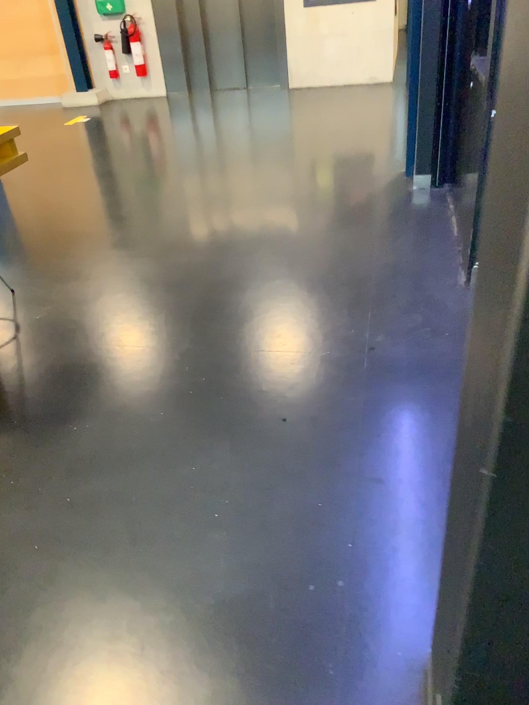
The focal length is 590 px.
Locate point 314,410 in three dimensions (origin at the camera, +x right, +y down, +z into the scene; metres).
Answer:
(0.17, 0.23, 2.01)

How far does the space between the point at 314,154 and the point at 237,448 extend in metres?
3.27

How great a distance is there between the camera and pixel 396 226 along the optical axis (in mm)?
3256

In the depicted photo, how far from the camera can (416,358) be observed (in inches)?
86.6

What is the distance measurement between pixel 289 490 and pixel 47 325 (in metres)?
1.55

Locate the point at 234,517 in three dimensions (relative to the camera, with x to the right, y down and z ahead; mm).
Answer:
(-82, 487, 1649)

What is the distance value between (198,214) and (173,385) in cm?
178

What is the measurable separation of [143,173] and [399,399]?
3.25 m

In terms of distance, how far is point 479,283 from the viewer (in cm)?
66

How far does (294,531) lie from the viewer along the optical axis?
1591mm

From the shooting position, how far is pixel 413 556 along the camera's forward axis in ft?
4.90

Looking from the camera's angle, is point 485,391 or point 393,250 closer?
point 485,391

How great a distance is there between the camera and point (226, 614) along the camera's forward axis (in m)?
1.40

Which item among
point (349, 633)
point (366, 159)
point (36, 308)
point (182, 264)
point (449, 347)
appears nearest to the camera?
point (349, 633)

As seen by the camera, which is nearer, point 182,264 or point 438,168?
point 182,264

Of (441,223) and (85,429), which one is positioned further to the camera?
(441,223)

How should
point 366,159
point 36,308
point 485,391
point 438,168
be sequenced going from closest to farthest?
point 485,391, point 36,308, point 438,168, point 366,159

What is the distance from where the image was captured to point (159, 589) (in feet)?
4.85

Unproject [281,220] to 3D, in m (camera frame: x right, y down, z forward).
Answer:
(0.11, -0.74, 3.49)

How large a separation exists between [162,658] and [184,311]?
5.29ft

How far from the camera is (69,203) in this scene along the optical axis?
4168mm

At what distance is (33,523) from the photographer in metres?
1.71

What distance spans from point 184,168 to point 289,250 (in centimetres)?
183
